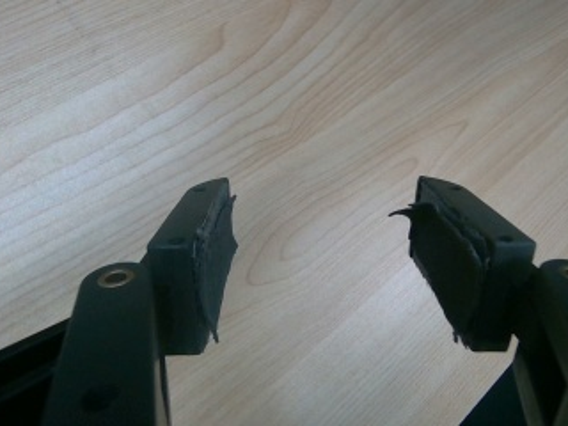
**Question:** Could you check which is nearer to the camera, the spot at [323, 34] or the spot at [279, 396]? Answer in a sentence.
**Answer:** Comparing how far the spot at [323, 34] and the spot at [279, 396] are from the camera, the nearer is the spot at [279, 396].

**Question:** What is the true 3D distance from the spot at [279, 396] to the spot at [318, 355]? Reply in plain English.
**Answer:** Straight-line distance, the spot at [279, 396] to the spot at [318, 355]: 27 mm.

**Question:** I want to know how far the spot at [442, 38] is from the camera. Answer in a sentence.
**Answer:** From the lens, the spot at [442, 38] is about 259 mm away.

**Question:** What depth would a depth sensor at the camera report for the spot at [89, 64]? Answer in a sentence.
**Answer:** Measured from the camera, the spot at [89, 64] is 204 mm away.

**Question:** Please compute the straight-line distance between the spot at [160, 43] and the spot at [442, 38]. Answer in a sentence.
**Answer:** Measured point to point, the spot at [160, 43] and the spot at [442, 38] are 185 mm apart.

